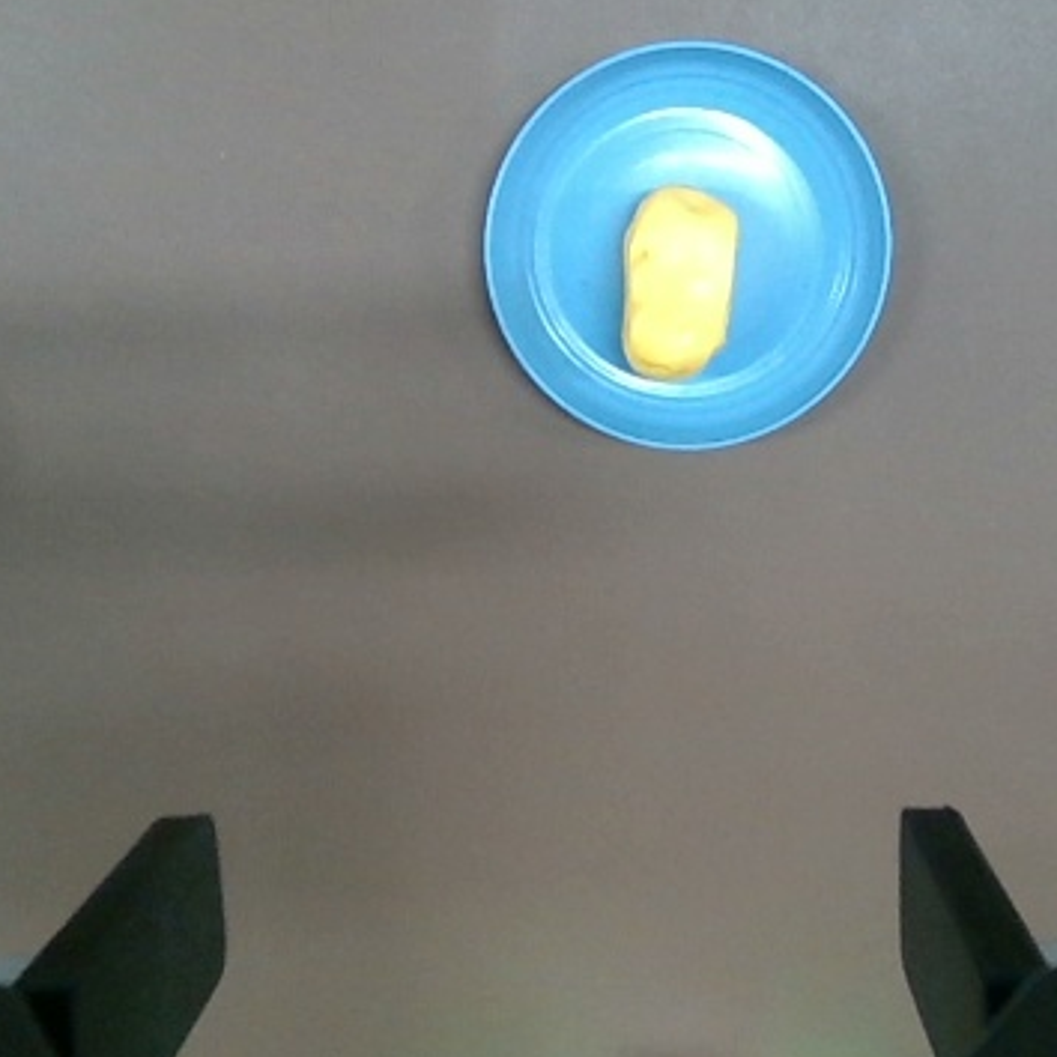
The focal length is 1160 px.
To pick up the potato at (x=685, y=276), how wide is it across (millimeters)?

roughly 51 millimeters

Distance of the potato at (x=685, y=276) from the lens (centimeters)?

The potato at (x=685, y=276) sits about 54.1 centimeters away.

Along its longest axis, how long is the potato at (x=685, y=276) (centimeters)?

I'd say 9.2 centimeters.

